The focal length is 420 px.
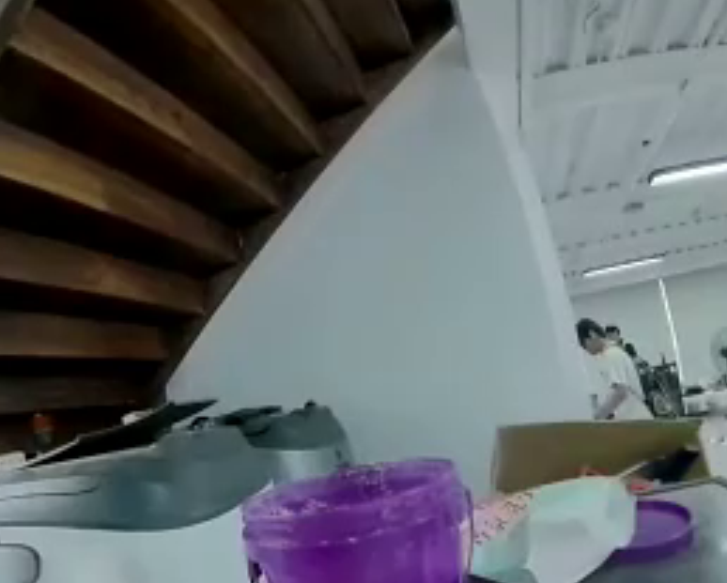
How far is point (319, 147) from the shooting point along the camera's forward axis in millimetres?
1770

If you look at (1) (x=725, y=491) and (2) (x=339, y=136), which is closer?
(1) (x=725, y=491)

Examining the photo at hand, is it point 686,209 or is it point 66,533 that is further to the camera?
point 686,209

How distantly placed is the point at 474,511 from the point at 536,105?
93.78 inches

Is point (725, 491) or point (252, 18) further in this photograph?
point (252, 18)

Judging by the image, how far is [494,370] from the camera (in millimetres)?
1541

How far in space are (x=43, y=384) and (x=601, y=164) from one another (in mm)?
4008

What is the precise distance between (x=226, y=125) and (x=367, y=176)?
0.581m

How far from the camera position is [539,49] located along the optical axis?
212.4 cm

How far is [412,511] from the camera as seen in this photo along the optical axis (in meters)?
0.226

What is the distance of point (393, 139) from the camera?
1778 mm

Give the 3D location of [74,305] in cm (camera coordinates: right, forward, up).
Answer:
(-105.2, 139.0, -0.4)

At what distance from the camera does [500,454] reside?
38.78 inches

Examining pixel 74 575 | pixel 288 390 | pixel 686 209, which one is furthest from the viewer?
pixel 686 209

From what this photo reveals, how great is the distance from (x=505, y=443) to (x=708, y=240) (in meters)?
4.491

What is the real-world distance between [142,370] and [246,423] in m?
0.996

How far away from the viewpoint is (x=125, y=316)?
1.679 metres

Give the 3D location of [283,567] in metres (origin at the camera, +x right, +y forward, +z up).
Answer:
(-0.050, 0.221, -0.168)

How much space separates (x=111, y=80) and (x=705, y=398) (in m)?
5.796

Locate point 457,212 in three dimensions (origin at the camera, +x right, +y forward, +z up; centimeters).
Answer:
(36.3, 167.9, 31.1)

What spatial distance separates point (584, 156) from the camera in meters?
3.231

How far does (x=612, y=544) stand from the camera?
36.3 cm

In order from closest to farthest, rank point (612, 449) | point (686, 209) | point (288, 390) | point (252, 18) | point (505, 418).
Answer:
point (612, 449) < point (252, 18) < point (505, 418) < point (288, 390) < point (686, 209)
